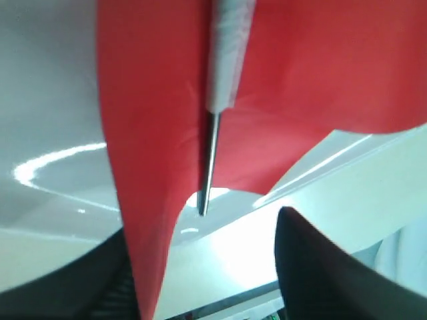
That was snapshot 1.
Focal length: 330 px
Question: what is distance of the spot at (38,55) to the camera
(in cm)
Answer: 8.9 centimeters

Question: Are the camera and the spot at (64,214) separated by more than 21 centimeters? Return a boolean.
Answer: false

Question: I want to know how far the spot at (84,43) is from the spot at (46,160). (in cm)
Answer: 5.6 centimeters

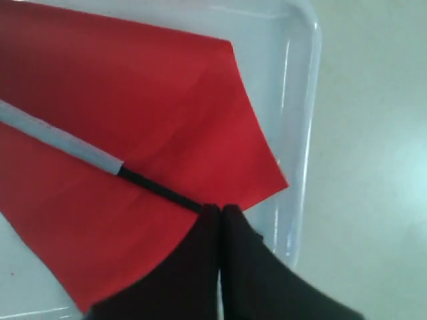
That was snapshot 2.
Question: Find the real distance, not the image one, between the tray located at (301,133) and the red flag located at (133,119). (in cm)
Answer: 11.5 centimeters

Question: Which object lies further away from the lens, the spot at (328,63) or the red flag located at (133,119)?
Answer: the spot at (328,63)

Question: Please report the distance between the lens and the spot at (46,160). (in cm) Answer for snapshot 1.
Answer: 12.6 centimeters

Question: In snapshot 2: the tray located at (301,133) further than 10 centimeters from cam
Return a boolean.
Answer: true

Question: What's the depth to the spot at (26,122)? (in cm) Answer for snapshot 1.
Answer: 10.7 centimeters

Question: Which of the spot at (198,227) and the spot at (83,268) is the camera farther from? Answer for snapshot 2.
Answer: the spot at (83,268)

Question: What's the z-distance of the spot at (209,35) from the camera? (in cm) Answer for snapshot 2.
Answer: 18.7 centimeters

